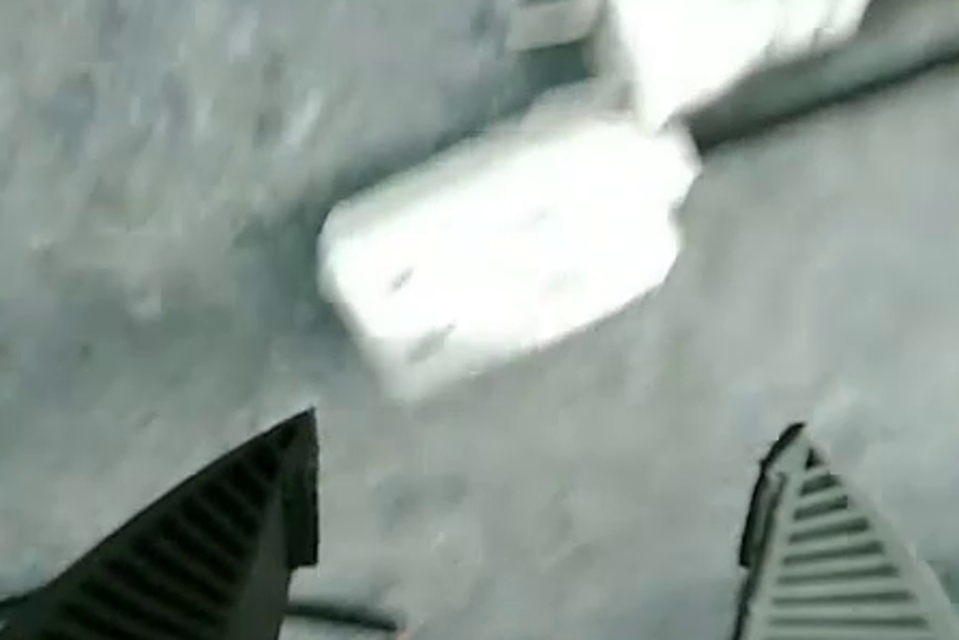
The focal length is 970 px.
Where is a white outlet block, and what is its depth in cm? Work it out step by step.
Position in the image: (535, 228)
Edges: (348, 325), (691, 146)
Size in pixels = √((691 − 348)² + (325 − 146)²) = 387 px
Actual size ≈ 6.0 cm
Depth = focal length × actual size / size in pixels = 970 × 6.0 / 387 = 15.0 cm
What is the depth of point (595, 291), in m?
0.152
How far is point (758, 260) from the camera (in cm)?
16.4
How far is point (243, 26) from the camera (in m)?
0.147
